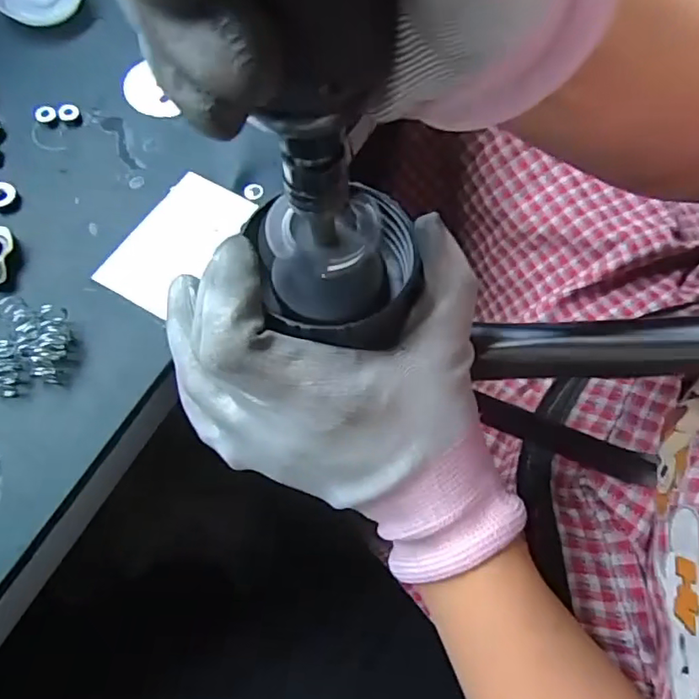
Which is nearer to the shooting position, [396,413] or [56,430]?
[396,413]

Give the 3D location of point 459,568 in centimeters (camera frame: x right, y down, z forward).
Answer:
(4.0, 8.0, 21.5)

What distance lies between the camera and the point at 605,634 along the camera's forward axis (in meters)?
0.262

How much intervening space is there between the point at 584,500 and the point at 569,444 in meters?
0.028

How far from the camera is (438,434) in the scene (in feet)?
0.689

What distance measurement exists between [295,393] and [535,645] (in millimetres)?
125

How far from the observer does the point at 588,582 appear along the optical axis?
0.878 feet

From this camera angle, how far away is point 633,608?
26.1cm

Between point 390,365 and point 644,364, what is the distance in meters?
0.087

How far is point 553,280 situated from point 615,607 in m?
0.222

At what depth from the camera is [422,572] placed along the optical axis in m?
0.226

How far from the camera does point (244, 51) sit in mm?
95

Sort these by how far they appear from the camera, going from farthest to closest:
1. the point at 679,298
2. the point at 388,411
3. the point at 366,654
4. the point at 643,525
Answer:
the point at 679,298 > the point at 366,654 > the point at 643,525 > the point at 388,411

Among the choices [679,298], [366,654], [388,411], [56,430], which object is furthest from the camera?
[679,298]

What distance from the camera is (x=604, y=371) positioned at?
21.0cm

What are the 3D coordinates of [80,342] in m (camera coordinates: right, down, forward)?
(-0.119, -0.003, 0.251)

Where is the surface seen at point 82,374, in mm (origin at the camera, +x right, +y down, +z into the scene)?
(-115, 11, 245)

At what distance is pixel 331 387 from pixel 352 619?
0.185 m

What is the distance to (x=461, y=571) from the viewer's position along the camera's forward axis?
216mm

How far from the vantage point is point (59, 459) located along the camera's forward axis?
0.227 m

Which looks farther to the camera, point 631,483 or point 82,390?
point 631,483

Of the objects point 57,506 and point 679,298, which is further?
point 679,298

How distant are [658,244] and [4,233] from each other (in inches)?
14.71
